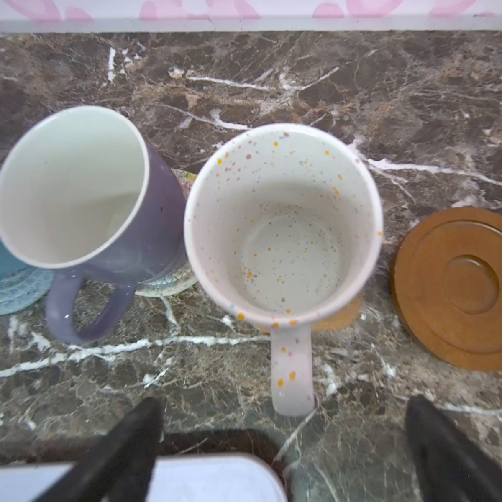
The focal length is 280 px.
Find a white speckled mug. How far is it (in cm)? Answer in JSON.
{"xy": [299, 225], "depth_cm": 22.1}
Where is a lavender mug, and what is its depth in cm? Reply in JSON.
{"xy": [87, 204], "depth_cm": 20.9}
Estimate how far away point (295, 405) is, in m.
0.119
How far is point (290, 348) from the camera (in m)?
0.126
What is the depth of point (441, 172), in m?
0.234
